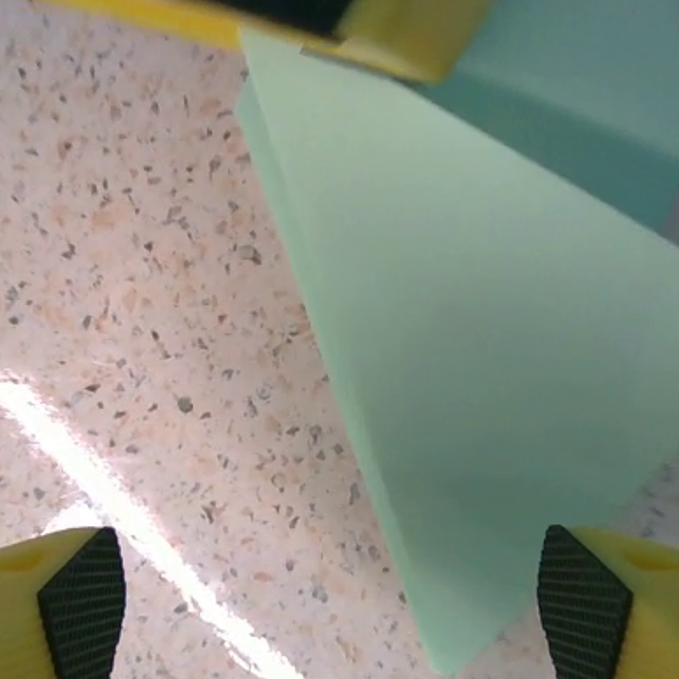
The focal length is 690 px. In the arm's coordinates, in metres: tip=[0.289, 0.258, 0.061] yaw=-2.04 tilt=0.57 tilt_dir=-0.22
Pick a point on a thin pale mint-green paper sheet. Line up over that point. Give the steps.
Thin pale mint-green paper sheet: at (488, 418)
Spot straight below the gripper: (371, 494)
Gap right in the image ~ 0.024 m
Gap up in the image ~ 0.015 m
Image right, in the arm's axes = (cos(yaw), sin(yaw)) = (cos(-2.04), sin(-2.04)) = (-0.452, -0.892)
Image up, in the arm's axes = (-sin(yaw), cos(yaw)) = (0.892, -0.452)
Move = gap right * image right + gap up * image up = 0.024 * (-0.452, -0.892) + 0.015 * (0.892, -0.452) = (0.003, -0.028) m
Goal = tip + move = (0.289, 0.258) + (0.003, -0.028) = (0.292, 0.230) m
Distance to move = sqrt(0.003**2 + (-0.028)**2) = 0.028 m
Already lined up (within 0.02 m)? 0.028 >= 0.02, so no
